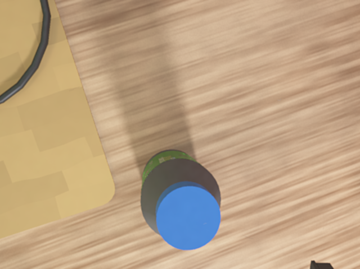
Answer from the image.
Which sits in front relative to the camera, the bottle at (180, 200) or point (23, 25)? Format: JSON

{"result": "bottle at (180, 200)"}

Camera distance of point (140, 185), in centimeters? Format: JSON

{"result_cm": 26.5}

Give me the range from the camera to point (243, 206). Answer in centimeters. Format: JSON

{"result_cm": 27.4}

